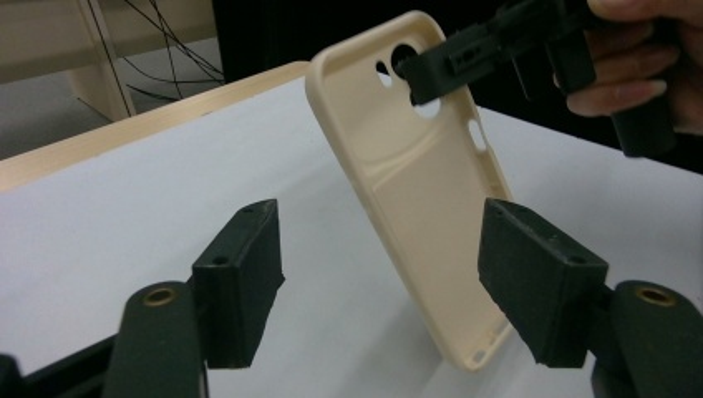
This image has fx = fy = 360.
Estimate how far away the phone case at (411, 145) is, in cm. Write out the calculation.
Real size: about 18.3 cm
Endpoints: (360, 33), (500, 342)
Size in the image = sqrt((500 - 360)^2 + (342 - 33)^2) = 339 px
Depth = focal length * real size / size in the image = 360 * 18.3 / 339 = 19.4 cm
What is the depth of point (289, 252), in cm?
28.5
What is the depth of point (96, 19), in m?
1.315
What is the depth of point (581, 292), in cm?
6.7
